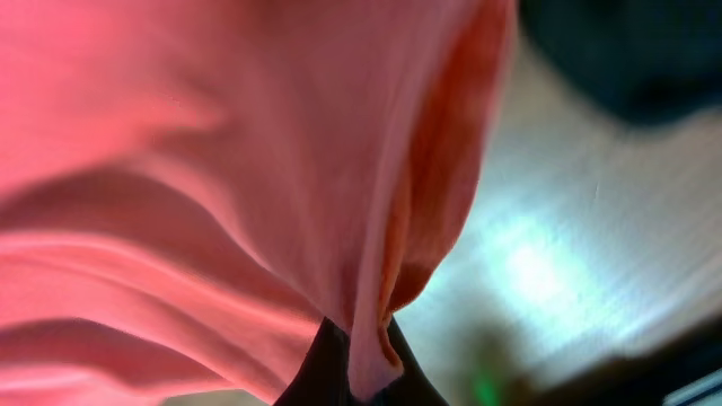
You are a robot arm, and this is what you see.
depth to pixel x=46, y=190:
175 mm
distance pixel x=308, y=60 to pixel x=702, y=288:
235 mm
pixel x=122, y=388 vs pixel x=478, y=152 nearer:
Pixel x=478, y=152
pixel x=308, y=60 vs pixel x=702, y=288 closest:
Pixel x=308, y=60
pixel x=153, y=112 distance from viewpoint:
162 mm
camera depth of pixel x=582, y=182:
184 mm
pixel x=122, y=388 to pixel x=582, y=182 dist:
277 mm
